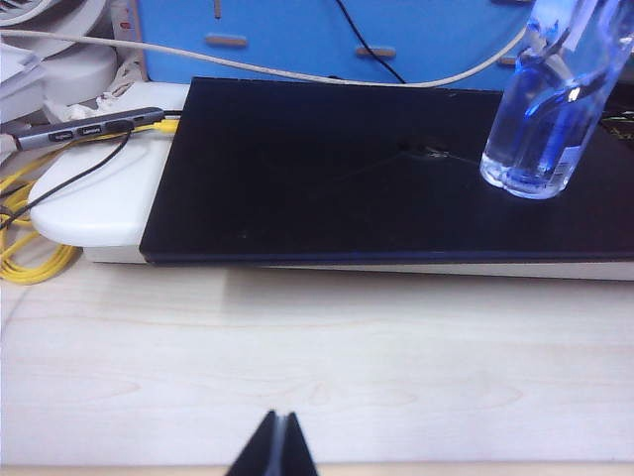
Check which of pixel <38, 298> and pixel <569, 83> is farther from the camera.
pixel <38, 298>
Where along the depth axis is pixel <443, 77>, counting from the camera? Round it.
49 cm
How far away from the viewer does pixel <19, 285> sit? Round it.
31 cm
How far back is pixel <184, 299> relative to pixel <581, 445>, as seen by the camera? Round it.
6 cm
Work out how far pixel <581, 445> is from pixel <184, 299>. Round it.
26 cm
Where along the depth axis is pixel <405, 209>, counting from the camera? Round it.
27 cm
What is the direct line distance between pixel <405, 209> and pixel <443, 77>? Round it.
28 cm
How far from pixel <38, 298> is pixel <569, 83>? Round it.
36 cm
